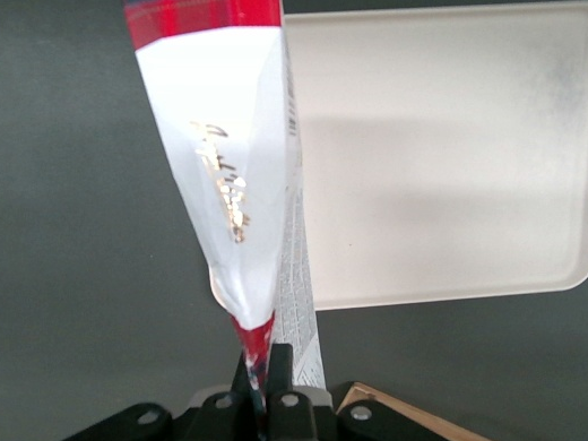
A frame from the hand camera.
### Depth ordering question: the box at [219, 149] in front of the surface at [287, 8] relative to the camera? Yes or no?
Yes

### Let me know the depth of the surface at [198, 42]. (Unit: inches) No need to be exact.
About 5 inches from the camera.

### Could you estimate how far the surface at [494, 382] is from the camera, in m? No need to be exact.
I'd say 0.46 meters.

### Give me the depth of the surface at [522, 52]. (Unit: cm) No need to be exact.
The depth is 39 centimeters.

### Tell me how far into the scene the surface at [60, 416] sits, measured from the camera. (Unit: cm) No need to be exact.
44 centimeters.

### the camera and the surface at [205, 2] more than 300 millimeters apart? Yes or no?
No

